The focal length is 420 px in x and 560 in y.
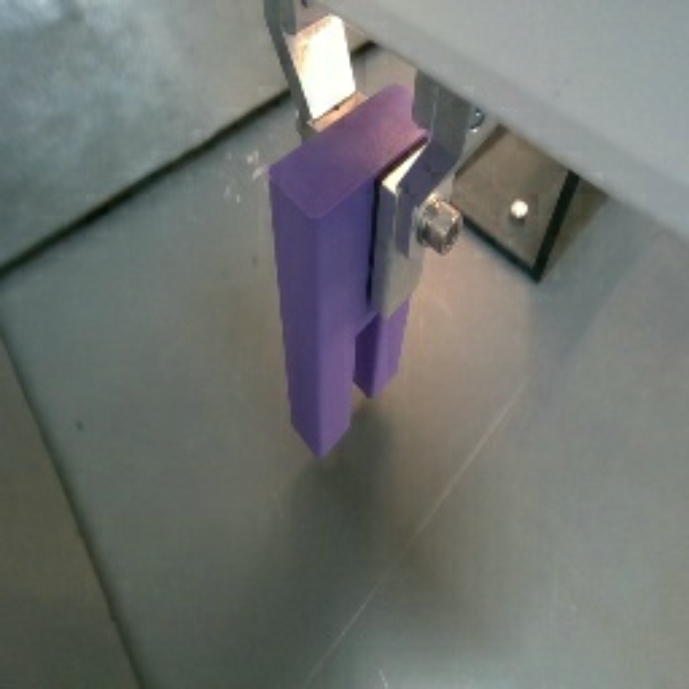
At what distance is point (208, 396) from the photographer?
219mm

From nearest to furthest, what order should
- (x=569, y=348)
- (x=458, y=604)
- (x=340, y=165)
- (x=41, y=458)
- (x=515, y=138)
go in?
(x=340, y=165) → (x=458, y=604) → (x=41, y=458) → (x=569, y=348) → (x=515, y=138)

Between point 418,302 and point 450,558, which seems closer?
point 450,558

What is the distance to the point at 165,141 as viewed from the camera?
0.298 meters

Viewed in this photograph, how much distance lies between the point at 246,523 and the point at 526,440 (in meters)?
0.137

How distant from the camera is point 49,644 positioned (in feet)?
0.472

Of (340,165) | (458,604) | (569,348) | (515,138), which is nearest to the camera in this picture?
(340,165)

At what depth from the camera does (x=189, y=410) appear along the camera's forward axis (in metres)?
0.215

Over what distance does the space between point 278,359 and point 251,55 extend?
20.4 cm

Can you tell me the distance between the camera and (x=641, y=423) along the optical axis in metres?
0.210

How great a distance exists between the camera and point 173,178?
0.997 ft

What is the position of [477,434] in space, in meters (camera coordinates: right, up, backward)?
(0.070, -0.032, -0.208)

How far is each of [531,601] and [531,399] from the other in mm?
76

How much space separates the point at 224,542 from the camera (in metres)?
0.185

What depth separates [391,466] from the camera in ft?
0.658

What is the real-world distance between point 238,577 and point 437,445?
0.102 meters

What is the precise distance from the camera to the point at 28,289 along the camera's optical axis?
0.255 metres

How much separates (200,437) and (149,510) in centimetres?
3.3

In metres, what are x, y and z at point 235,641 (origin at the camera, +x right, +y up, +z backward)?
(-0.040, -0.088, -0.167)

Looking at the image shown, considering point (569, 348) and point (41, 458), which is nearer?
point (41, 458)

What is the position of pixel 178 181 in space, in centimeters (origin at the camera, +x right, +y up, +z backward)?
(-11.3, 9.0, -30.2)

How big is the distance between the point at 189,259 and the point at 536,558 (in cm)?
22.7

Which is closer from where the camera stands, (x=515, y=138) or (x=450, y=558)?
(x=450, y=558)
